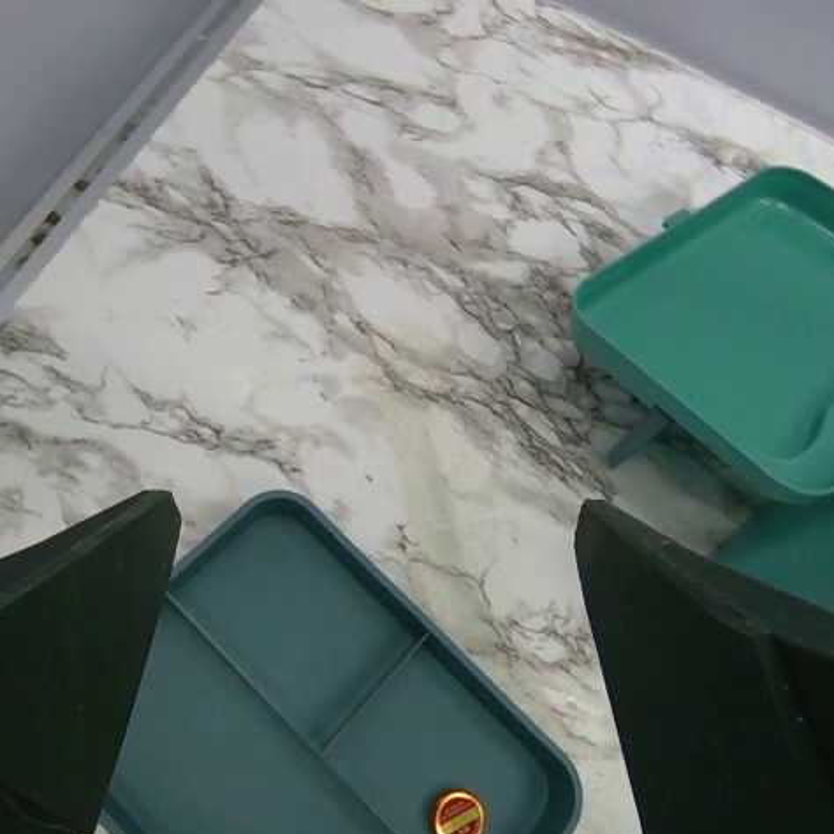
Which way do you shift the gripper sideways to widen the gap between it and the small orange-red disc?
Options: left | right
left
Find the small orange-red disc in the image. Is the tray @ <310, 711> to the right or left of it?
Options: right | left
left
